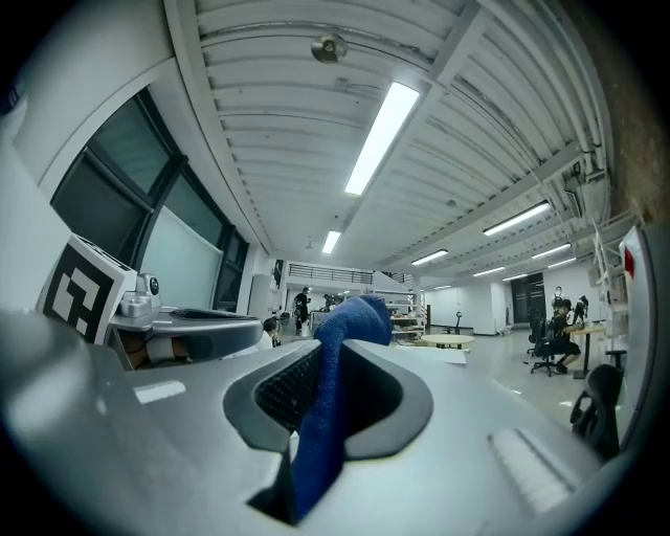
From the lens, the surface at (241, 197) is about 211.3 cm away.
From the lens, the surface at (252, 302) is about 318.5 cm away.
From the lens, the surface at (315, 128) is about 122.6 cm away.
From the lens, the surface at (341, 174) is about 180.9 cm away.
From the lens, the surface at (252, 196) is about 226.9 cm away.
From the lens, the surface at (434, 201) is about 206.9 cm away.
